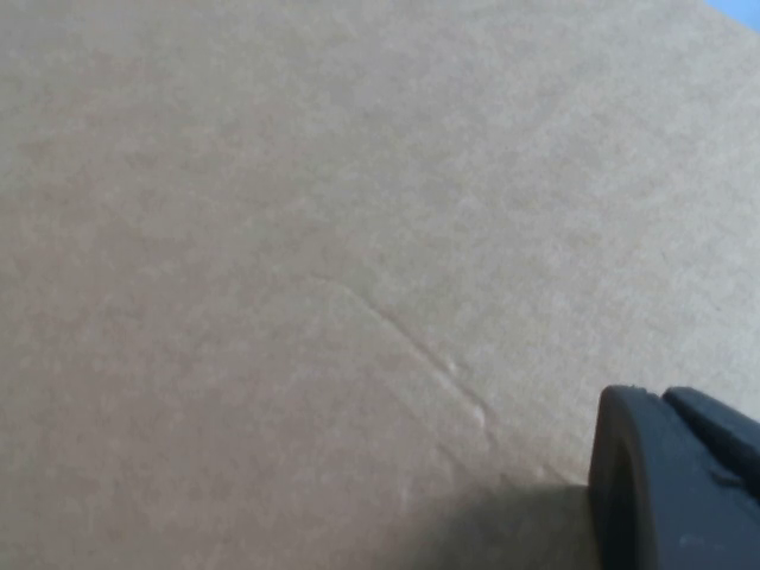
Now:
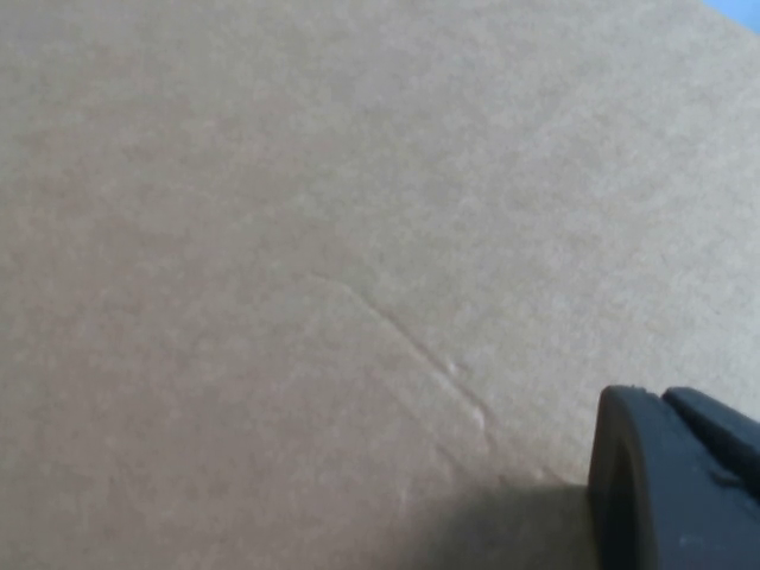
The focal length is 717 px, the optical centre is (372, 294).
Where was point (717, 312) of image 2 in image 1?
[718, 309]
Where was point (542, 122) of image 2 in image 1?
[541, 122]
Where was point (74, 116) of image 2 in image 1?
[76, 124]
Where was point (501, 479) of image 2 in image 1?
[502, 477]
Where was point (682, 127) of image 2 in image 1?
[681, 125]
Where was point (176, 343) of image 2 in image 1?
[178, 347]
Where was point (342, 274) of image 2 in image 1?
[343, 276]
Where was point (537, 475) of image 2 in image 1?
[538, 473]
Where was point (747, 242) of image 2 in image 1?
[748, 238]
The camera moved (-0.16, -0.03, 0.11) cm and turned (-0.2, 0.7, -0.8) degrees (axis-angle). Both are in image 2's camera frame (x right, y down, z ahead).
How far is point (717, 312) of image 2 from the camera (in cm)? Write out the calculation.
Match in image 1: (718, 309)
Lens distortion: small
Without the rotation = (718, 309) rotated by (0.2, -0.7, 0.8) degrees = (707, 311)
Disparity in x = 707 - 717 = -10 px
Pixels from centre = 707 - 372 = 335 px
Depth = (focal length * move right - pixels from centre * move ahead) / disparity = (717 * (-0.16) - 335 * 0.11) / (-10) = (-114.72 - 36.85) / (-10) = -151.57 / (-10) = 15.2 cm
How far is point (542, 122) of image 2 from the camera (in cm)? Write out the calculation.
Match in image 1: (541, 122)
Lens distortion: small
Without the rotation = (541, 122) rotated by (0.2, -0.7, 0.8) degrees = (534, 122)
Disparity in x = 534 - 542 = -8 px, too small to triangulate
Estimated depth ≈ 18.3 cm
